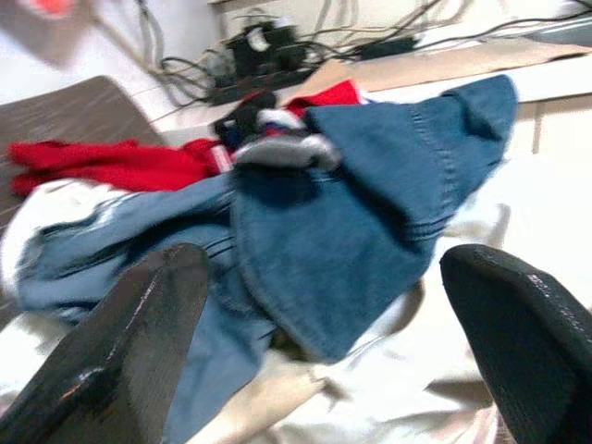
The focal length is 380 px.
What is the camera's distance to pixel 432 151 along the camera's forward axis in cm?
25.5

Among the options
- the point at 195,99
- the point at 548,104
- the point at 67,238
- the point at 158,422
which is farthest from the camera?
the point at 195,99

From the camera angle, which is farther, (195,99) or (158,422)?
(195,99)

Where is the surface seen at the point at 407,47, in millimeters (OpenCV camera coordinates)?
(265, -431, 915)

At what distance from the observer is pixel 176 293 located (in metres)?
0.08

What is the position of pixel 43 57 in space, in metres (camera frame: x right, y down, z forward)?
(-0.338, -0.220, 0.493)

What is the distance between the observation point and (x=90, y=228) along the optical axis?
24.5cm

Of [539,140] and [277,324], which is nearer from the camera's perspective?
[277,324]

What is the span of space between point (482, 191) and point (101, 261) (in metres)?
0.26

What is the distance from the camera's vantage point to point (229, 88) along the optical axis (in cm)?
79.9

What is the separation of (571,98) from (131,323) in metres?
0.60

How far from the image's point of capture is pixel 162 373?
73 mm

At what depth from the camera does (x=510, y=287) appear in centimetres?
7.4

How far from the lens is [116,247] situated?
24.1cm

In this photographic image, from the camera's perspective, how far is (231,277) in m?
0.25

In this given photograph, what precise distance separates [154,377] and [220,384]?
0.20 m

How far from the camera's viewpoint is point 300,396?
0.27 meters

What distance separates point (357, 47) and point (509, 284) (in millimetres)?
985

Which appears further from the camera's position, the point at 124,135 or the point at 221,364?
the point at 124,135

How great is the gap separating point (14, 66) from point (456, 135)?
514 millimetres

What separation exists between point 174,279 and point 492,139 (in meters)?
0.27

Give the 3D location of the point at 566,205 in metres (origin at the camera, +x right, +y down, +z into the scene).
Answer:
(0.182, -0.012, 0.254)

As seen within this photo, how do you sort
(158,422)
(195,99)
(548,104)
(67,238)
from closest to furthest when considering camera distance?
1. (158,422)
2. (67,238)
3. (548,104)
4. (195,99)
